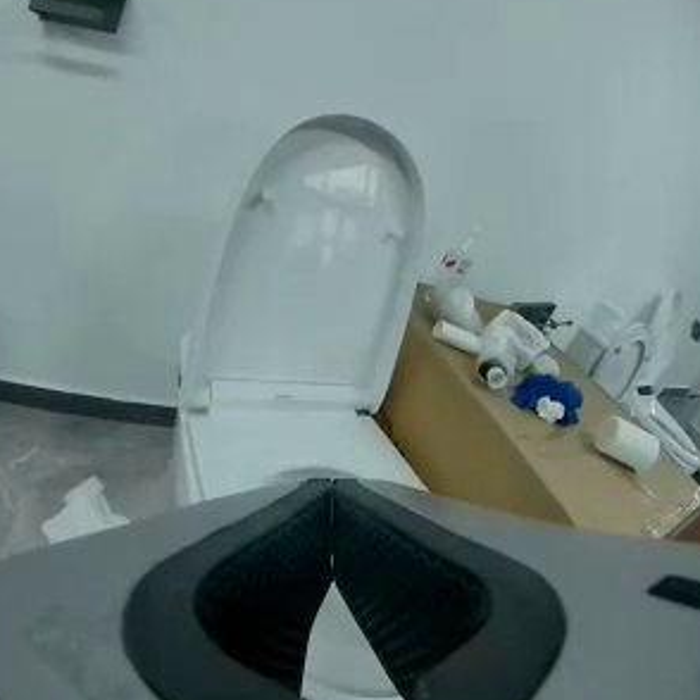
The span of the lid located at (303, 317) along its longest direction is 0.510 m.
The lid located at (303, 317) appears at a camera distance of 0.637 m.
